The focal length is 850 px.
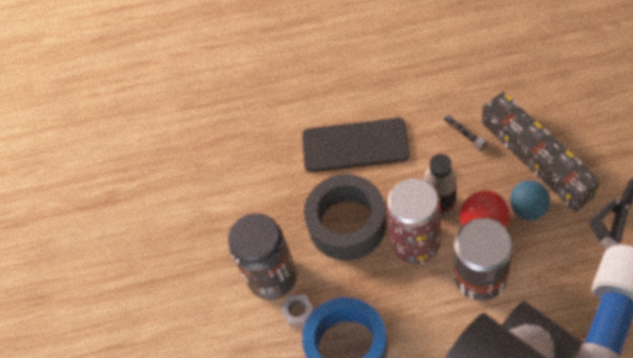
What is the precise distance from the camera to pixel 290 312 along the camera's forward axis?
1153 mm

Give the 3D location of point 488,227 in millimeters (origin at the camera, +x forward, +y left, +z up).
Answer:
(1056, -217, -62)

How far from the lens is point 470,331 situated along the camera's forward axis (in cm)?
76.3

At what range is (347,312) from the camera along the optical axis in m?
1.105

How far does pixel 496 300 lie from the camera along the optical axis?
1122mm

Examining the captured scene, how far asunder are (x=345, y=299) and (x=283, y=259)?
9.7 cm

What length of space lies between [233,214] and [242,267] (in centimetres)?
17.7

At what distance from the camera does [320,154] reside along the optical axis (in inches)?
49.65

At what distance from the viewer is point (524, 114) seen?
120.4 centimetres

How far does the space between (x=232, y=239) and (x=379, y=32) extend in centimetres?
48.1

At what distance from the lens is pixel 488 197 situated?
3.708 ft

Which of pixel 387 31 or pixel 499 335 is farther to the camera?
pixel 387 31

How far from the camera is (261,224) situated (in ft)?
3.520

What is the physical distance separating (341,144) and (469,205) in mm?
232

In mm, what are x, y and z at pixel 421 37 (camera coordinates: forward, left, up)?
(1356, -169, 228)
